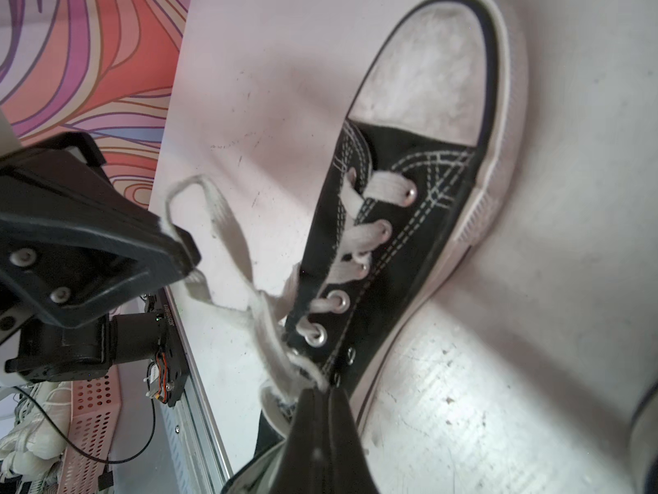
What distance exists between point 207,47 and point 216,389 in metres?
0.41

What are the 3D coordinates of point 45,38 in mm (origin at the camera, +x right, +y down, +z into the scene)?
(-435, -299, 421)

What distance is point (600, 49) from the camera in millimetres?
98

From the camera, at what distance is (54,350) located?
30.7cm

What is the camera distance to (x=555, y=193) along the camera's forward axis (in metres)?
0.10

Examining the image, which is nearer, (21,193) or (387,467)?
(21,193)

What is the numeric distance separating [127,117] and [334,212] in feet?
1.88

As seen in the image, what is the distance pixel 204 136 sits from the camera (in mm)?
369

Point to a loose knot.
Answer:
(263, 304)

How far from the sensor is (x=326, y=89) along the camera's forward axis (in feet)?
0.66

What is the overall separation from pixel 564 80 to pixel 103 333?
0.49 m

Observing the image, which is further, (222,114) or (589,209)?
(222,114)

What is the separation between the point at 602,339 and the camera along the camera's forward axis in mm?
95

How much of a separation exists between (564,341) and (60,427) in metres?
0.77

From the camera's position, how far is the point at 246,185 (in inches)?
10.95

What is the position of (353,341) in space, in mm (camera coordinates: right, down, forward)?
(11, 40, 127)

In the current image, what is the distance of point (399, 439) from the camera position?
5.80 inches

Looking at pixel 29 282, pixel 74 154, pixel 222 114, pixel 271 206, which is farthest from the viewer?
pixel 222 114
